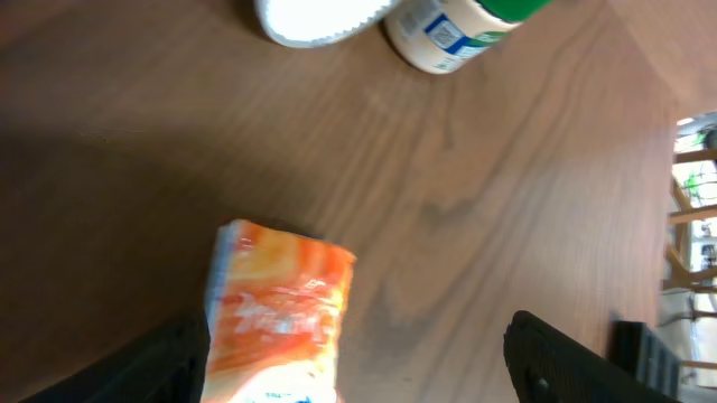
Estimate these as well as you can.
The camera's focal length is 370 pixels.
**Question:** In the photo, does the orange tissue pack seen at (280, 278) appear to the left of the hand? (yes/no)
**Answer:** Yes

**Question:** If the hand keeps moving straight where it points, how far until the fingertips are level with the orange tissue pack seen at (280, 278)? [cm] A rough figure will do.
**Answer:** 4 cm

